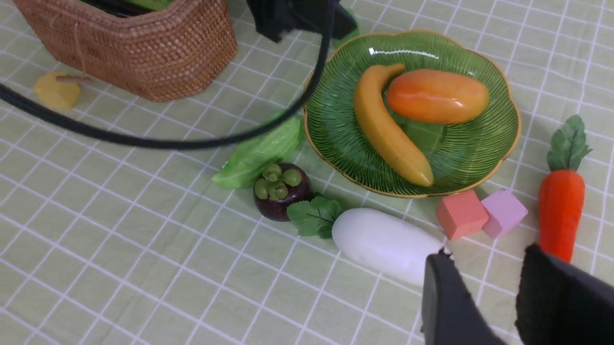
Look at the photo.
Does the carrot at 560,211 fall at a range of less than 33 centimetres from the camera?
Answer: nope
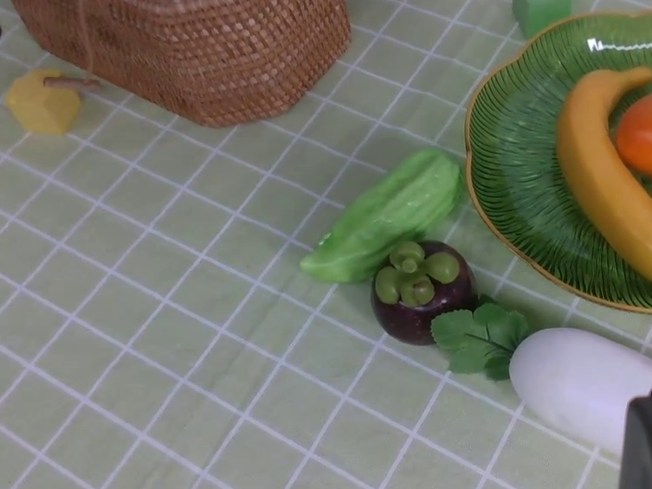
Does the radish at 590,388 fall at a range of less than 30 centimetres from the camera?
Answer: nope
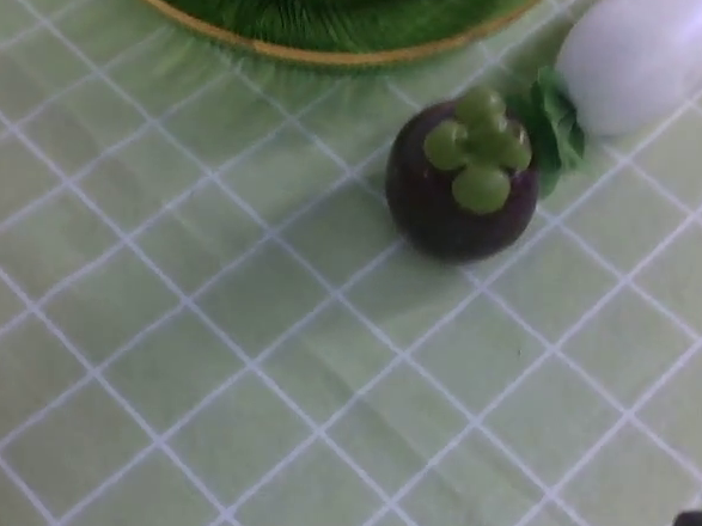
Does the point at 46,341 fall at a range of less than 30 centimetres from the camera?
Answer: nope
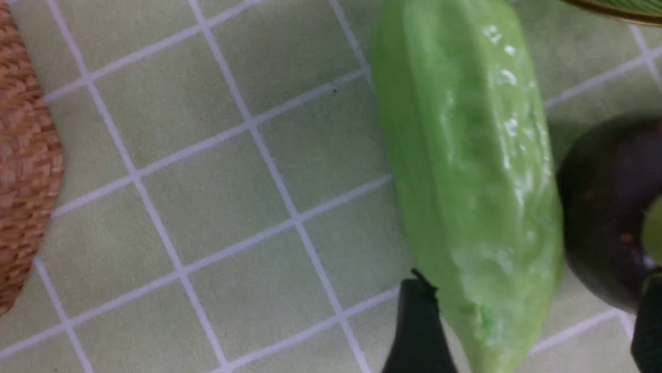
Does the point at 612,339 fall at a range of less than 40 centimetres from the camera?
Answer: yep
